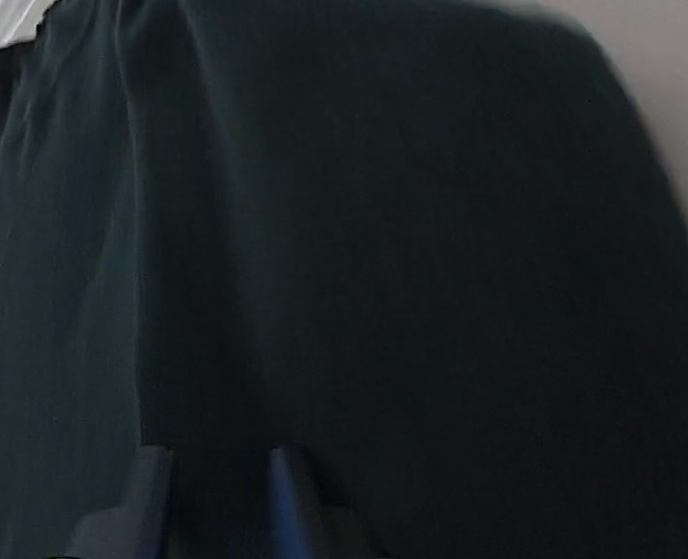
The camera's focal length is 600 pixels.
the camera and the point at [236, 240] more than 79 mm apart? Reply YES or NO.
YES

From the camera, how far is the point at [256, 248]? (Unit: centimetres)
11.5 cm

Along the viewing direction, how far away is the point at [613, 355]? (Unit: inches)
3.2 in

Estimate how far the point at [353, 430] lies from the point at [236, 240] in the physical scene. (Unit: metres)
0.046 m

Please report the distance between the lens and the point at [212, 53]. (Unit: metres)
0.120 m

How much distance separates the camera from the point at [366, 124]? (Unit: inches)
4.1 in

